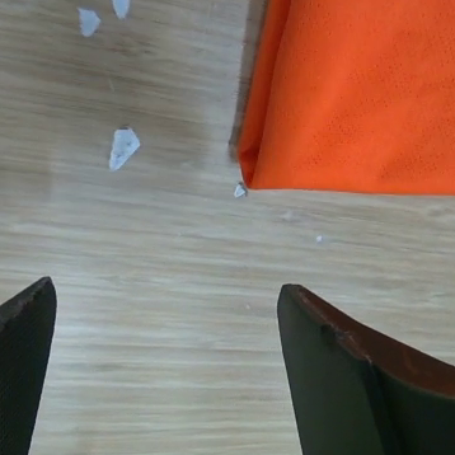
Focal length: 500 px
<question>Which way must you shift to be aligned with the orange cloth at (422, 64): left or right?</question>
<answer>right</answer>
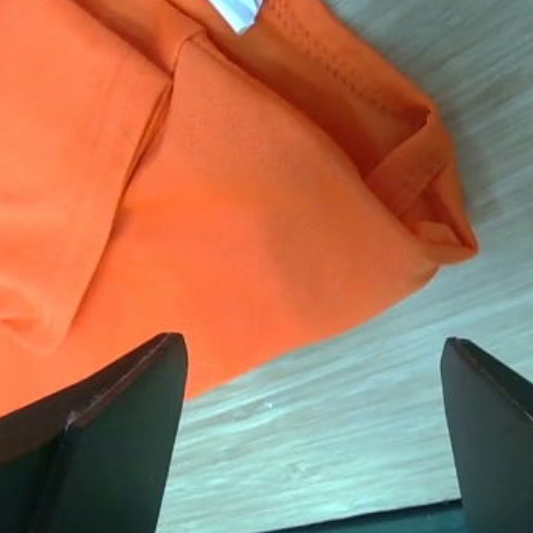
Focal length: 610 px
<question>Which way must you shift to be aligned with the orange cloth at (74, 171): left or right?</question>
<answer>left</answer>
